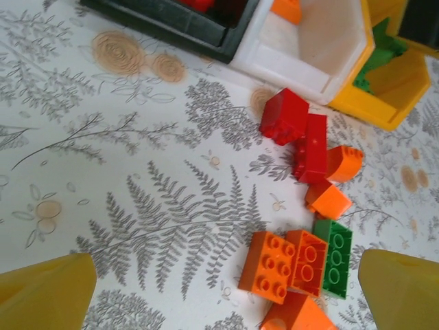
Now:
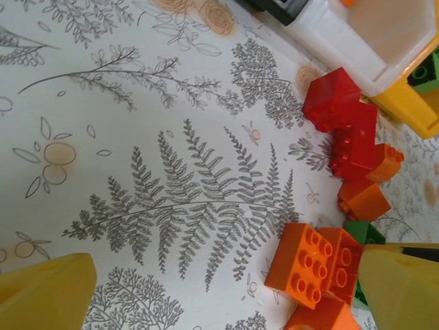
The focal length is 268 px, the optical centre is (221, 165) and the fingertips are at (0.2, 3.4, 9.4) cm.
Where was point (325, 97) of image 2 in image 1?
[275, 117]
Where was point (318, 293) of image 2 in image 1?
[283, 290]
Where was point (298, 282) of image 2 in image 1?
[262, 282]
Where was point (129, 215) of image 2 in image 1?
[109, 247]
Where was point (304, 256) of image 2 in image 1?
[266, 259]
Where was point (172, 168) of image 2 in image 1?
[142, 203]
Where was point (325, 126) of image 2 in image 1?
[282, 140]
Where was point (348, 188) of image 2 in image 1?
[313, 191]
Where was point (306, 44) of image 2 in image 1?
[251, 74]
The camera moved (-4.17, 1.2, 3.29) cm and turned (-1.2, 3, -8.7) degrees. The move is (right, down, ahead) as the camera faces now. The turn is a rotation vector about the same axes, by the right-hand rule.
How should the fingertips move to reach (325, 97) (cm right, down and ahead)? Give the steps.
Match in image 1: (275, 117)
Lens distortion: small
With the camera's turn undone = (275, 117) rotated by (1.2, -3, 8.7) degrees = (268, 119)
Disparity in x = 268 - 325 = -57 px
Pixels from centre = 268 - 221 = 47 px
Depth = (focal length * move right - pixels from centre * move ahead) / disparity = (268 * (-4.17) - 47 * 3.29) / (-57) = (-1117.56 - 154.63) / (-57) = -1272.19 / (-57) = 22.3 cm
Right of the camera = (x - centre x) * depth / focal length = (325 - 221) * 22.3 / 268 = 8.7 cm
Down from the camera = (y - centre y) * depth / focal length = (97 - 165) * 22.3 / 268 = -5.7 cm
Offset = (right, down, depth) - fingertips = (8.7, -5.7, 22.3) - (0.2, 3.4, 9.4) = (8.5, -9.1, 12.9) cm
If I closed now, would that point be between the fingertips? no
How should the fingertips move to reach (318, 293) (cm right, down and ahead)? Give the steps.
Match in image 1: (283, 290)
Lens distortion: small
With the camera's turn undone = (283, 290) rotated by (1.2, -3, 8.7) degrees = (249, 289)
Disparity in x = 249 - 318 = -69 px
Pixels from centre = 249 - 221 = 28 px
Depth = (focal length * move right - pixels from centre * move ahead) / disparity = (268 * (-4.17) - 28 * 3.29) / (-69) = (-1117.56 - 92.12) / (-69) = -1209.68 / (-69) = 17.5 cm
Right of the camera ~ 6.4 cm
Down from the camera ~ 8.5 cm
Offset = (right, down, depth) - fingertips = (6.4, 8.5, 17.5) - (0.2, 3.4, 9.4) = (6.2, 5.1, 8.1) cm
If I closed now, would that point be between the fingertips? no
